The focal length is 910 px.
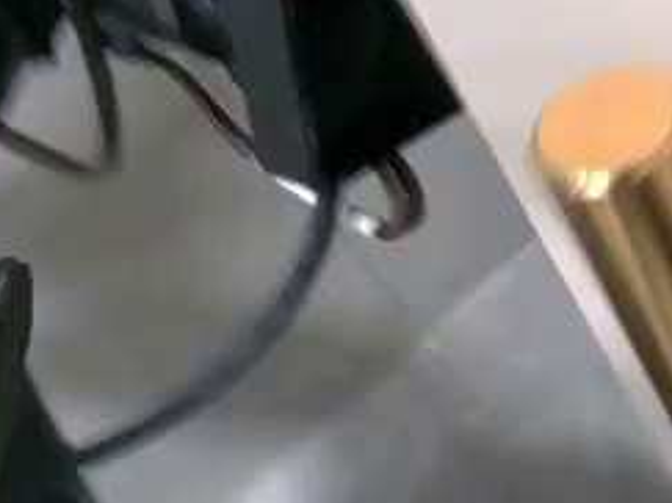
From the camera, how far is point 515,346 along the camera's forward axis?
2.821 feet

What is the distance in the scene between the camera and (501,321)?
0.88m

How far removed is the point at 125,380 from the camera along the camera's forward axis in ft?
2.67

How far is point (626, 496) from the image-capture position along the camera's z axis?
0.73m

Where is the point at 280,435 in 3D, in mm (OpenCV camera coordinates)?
(-58, 189, 918)

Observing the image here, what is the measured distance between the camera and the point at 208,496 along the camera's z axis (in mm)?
930

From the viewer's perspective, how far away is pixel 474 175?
83.4cm

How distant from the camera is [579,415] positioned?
0.79 m

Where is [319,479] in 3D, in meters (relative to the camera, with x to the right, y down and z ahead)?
(-0.018, 0.232, 0.906)

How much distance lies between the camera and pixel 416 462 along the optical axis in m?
0.86

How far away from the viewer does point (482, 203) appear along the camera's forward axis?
85.4 centimetres
